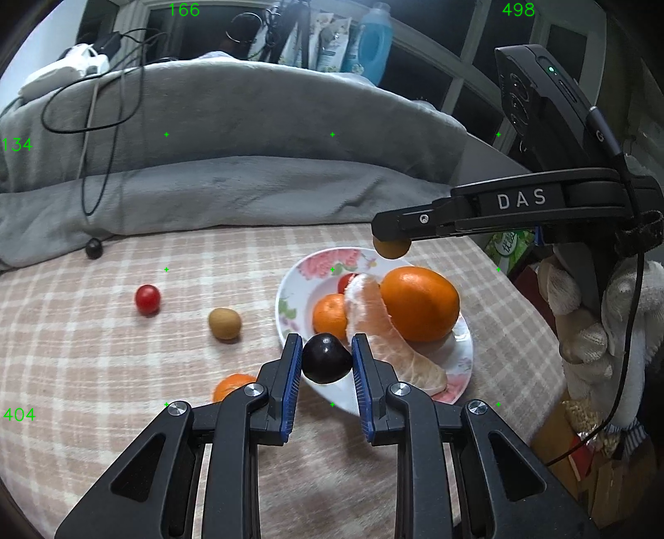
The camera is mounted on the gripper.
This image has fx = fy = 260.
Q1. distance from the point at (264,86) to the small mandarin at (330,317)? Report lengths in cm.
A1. About 26.7 cm.

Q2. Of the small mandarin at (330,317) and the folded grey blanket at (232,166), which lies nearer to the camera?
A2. The small mandarin.

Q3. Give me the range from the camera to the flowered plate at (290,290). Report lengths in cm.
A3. About 20.3 cm.

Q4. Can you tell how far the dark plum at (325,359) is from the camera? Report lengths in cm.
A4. About 11.0 cm.

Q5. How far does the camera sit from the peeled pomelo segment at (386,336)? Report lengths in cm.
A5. About 17.3 cm.

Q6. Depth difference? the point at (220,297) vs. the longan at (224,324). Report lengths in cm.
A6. About 3.9 cm.

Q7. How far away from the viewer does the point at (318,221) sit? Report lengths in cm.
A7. About 33.4 cm.

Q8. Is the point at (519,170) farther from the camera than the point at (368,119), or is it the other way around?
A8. The point at (519,170).

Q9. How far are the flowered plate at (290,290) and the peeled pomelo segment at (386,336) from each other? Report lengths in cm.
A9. About 8.2 cm.

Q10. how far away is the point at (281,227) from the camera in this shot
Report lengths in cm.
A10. About 31.6 cm.

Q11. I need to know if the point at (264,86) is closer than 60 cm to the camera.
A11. Yes.

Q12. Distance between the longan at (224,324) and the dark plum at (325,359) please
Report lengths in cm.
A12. About 10.2 cm.

